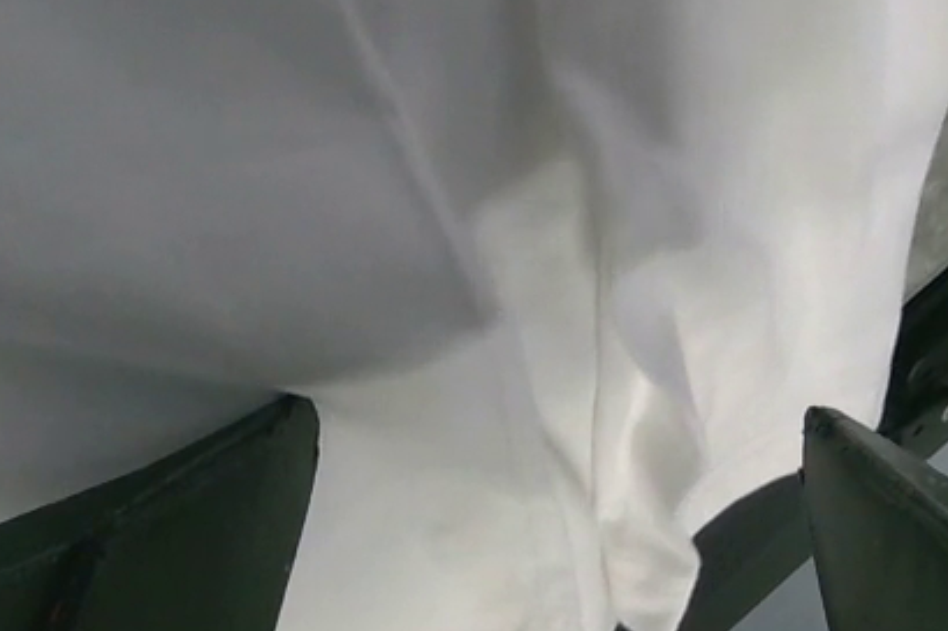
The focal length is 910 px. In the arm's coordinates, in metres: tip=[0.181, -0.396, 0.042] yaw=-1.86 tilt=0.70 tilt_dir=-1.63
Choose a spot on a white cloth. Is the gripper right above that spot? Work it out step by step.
White cloth: pixel (538, 184)
Going straight down, the gripper lands at: (465, 335)
Error right in the image ≈ 0.018 m
Error up in the image ≈ 0.024 m
Image right, in the arm's axes = (cos(yaw), sin(yaw)) = (cos(-1.86), sin(-1.86)) = (-0.285, -0.958)
Image up, in the arm's axes = (-sin(yaw), cos(yaw)) = (0.958, -0.285)
Move = error right × image right + error up × image up = 0.018 × (-0.285, -0.958) + 0.024 × (0.958, -0.285) = (0.018, -0.024) m
New position = tip + move = (0.181, -0.396) + (0.018, -0.024) = (0.199, -0.420) m
Length of the move = √(0.018² + (-0.024)²) = 0.030 m
Lined up (within 0.02 m)? 0.030 ≥ 0.02, so no
